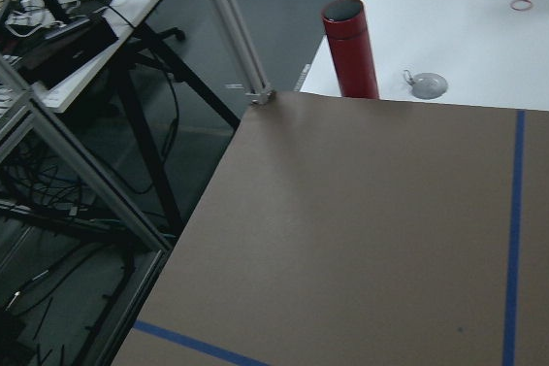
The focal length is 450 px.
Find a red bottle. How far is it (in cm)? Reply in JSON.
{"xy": [350, 48], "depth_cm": 64.8}
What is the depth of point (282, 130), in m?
0.709
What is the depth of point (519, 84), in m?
0.690
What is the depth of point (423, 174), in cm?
58.4
